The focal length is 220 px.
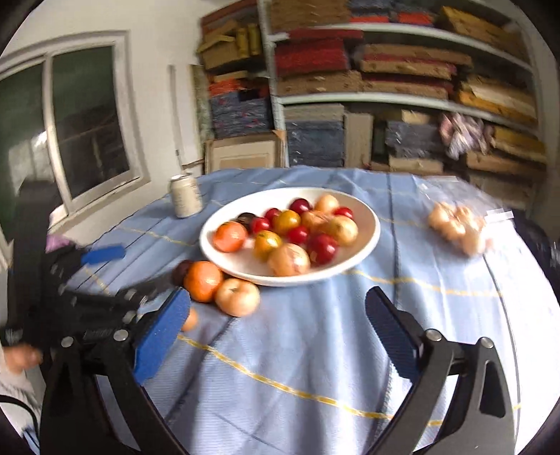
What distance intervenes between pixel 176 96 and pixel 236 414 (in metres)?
1.764

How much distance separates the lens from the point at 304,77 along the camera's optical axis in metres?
1.106

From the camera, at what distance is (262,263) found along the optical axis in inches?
10.78

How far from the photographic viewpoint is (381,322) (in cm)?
8.9

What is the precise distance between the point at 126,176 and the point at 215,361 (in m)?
1.488

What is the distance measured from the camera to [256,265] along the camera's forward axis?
27.3 cm

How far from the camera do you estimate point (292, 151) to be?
1.434 metres

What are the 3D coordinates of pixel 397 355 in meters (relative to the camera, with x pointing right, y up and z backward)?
(0.049, -0.053, -0.070)

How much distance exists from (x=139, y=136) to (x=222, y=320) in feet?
4.809

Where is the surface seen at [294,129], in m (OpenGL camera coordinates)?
(0.101, 0.649, -1.354)

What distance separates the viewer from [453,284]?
0.665 ft

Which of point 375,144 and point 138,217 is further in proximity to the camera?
point 375,144

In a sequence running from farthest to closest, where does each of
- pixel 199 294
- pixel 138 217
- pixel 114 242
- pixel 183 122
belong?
pixel 183 122, pixel 138 217, pixel 114 242, pixel 199 294

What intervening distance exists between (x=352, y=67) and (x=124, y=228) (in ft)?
4.549

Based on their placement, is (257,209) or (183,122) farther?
(183,122)

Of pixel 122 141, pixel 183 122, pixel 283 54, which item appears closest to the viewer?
pixel 283 54

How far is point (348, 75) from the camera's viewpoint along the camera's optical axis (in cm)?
100.3

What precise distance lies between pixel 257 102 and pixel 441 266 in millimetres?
1558

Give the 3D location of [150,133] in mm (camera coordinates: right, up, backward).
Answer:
(-883, 648, -1204)

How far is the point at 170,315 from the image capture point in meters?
0.088

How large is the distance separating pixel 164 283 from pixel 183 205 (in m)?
0.299

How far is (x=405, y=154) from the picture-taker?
1092 mm

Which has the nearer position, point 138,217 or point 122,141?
point 138,217
